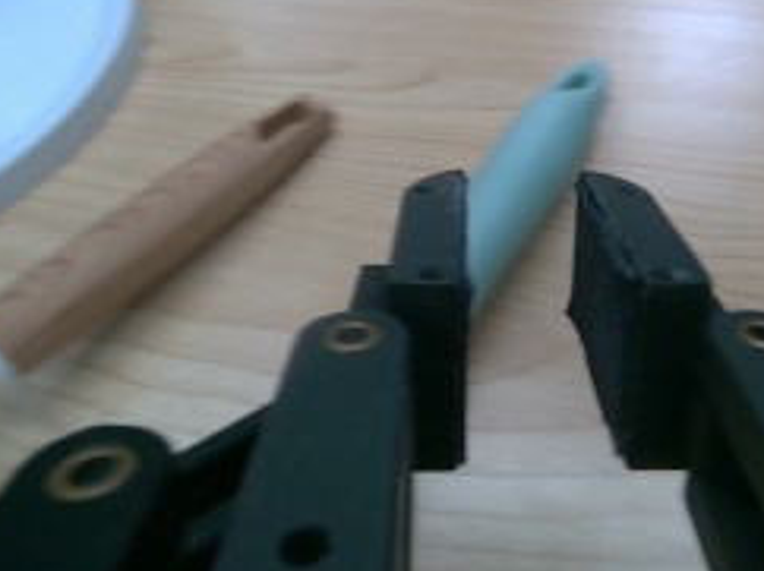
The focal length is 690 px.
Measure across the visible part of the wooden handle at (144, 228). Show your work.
Real size ≈ 2.1 cm
Endpoints: (128, 205), (172, 266)
Size in pixels = √((172 - 128)² + (266 - 205)²) = 75 px
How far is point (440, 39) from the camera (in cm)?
26.9
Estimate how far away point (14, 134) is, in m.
0.231
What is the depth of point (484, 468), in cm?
16.7
